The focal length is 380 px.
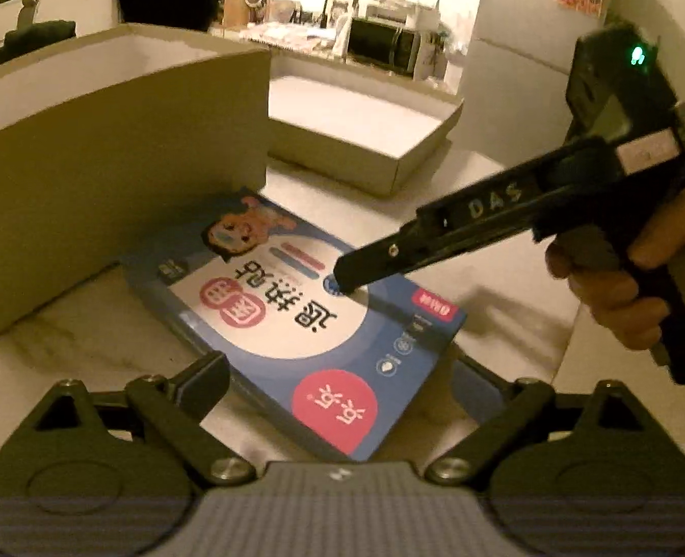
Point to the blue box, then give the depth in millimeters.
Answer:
(318, 331), 187 millimeters

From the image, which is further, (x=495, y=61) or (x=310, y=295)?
(x=495, y=61)

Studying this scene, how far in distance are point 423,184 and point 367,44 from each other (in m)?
1.940

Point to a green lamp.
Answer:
(637,54)

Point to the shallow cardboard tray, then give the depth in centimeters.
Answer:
[364, 158], 30.6 centimeters

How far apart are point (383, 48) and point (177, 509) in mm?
2204

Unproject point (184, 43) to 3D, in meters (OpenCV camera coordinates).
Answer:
(-0.149, -0.220, 0.284)

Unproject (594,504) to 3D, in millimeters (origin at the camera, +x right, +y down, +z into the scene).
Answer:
(41, 37, 43)

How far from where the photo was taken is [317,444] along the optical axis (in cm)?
15.3

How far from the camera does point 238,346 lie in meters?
0.175

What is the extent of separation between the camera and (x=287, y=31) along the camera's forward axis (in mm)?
2380

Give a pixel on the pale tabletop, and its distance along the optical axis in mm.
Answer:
(83,331), 189 mm

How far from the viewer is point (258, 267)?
0.215 metres

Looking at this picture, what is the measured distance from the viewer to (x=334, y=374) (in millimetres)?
171

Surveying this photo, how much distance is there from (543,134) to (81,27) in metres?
4.563

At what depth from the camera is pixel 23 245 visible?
6.26 inches

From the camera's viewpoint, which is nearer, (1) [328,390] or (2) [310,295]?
(1) [328,390]

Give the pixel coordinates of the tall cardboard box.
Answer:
(99, 183)

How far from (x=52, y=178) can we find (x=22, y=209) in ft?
0.081

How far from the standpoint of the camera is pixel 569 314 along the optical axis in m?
0.254

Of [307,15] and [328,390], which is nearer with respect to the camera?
[328,390]

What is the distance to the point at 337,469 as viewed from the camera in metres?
0.062
